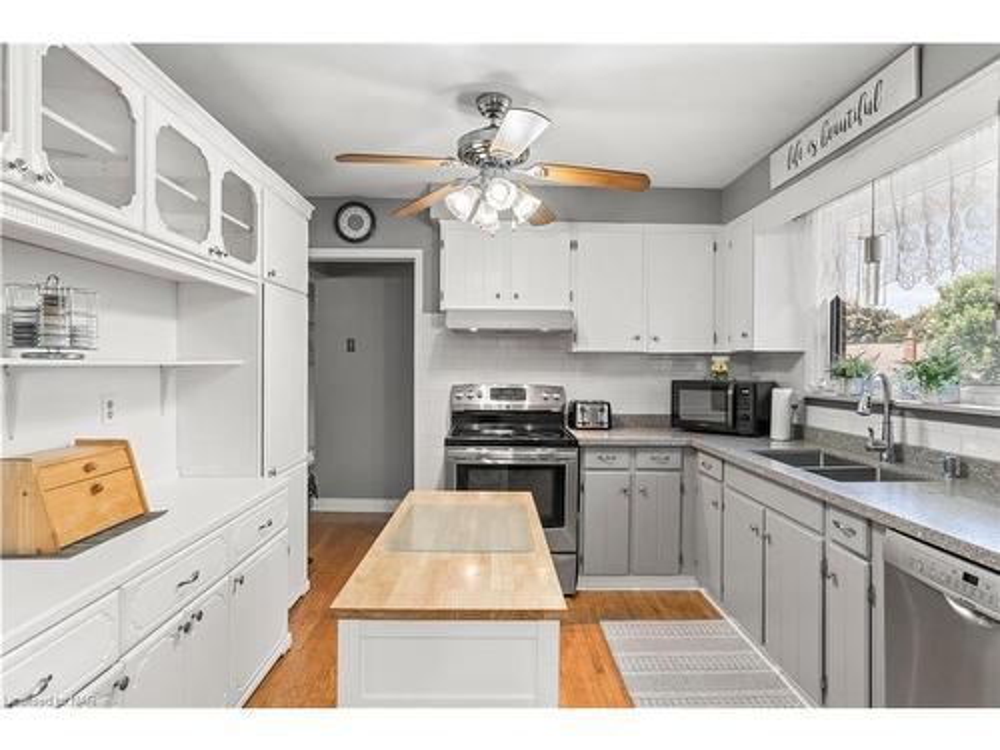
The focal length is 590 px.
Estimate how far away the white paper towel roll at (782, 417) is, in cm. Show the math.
Edges: (782, 387), (781, 441)
Real span ≈ 30.7 cm
Apparent span = √((782 - 781)² + (441 - 387)²) = 54 px
Depth = focal length × real span / apparent span = 590 × 30.7 / 54 = 335.4 cm
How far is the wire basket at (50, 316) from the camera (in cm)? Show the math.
Edges: (3, 315), (97, 315)
Real span ≈ 26.2 cm
Apparent span = 97 - 3 = 94 px
Depth = focal length × real span / apparent span = 590 × 26.2 / 94 = 164.4 cm
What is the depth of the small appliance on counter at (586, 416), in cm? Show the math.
Edges: (567, 414), (612, 414)
Real span ≈ 30.6 cm
Apparent span = 612 - 567 = 45 px
Depth = focal length × real span / apparent span = 590 × 30.6 / 45 = 401.2 cm
